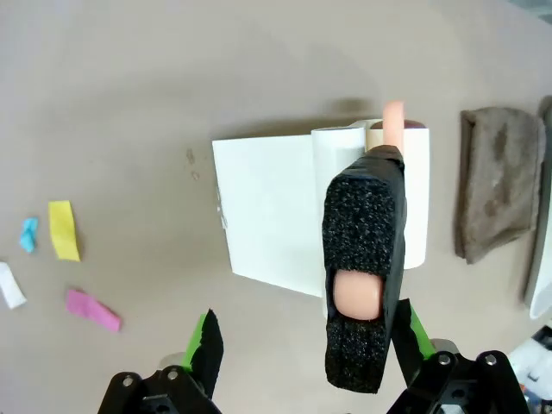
[INFO] point (x=108, y=112) camera distance: 7.4 inches
[INFO] distance from point (x=363, y=251) to point (x=102, y=398): 12.1 inches
[INFO] 3D distance between point (x=363, y=247) and point (x=243, y=28): 7.4 inches
